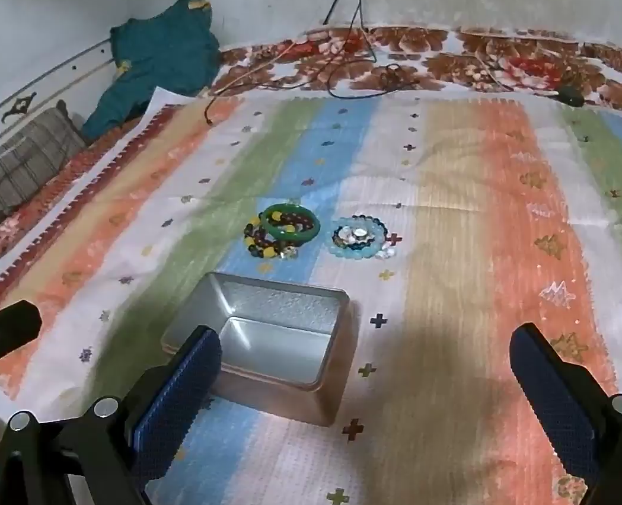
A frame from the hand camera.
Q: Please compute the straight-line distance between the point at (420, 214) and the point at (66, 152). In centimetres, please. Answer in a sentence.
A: My estimate is 92.5 centimetres.
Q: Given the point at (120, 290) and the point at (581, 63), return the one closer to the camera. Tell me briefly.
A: the point at (120, 290)
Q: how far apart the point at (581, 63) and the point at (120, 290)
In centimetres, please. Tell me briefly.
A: Close to 110.3 centimetres.
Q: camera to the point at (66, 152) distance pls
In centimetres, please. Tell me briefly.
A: Depth: 81.1 centimetres.
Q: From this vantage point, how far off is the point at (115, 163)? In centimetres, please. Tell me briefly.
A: About 74.2 centimetres from the camera.
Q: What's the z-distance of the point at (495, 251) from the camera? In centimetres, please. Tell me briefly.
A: Estimated at 37.0 centimetres.
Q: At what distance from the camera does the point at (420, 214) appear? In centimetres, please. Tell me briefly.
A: Somewhere near 43.4 centimetres.
